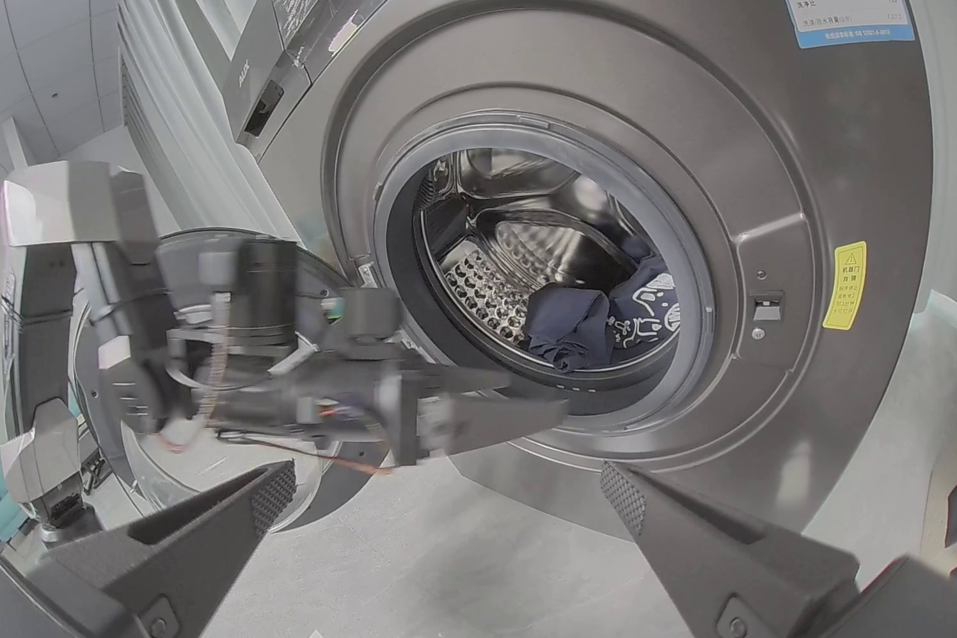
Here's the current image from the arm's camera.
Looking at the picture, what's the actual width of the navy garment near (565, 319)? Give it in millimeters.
124
